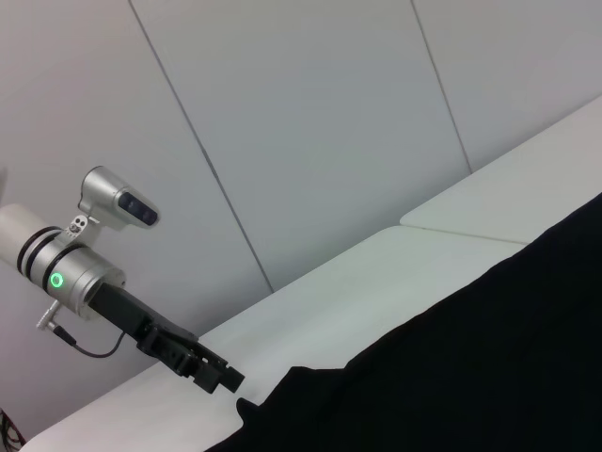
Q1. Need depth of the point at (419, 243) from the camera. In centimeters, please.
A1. Close to 75.7 cm.

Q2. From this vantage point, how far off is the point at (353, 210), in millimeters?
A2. The point at (353, 210) sits about 896 mm away.

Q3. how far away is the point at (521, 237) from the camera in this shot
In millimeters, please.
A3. That's 646 mm.

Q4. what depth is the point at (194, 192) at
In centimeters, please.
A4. Depth: 80.3 cm.

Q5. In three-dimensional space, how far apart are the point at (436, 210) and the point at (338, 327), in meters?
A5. The distance is about 0.296 m.

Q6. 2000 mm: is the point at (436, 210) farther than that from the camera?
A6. no

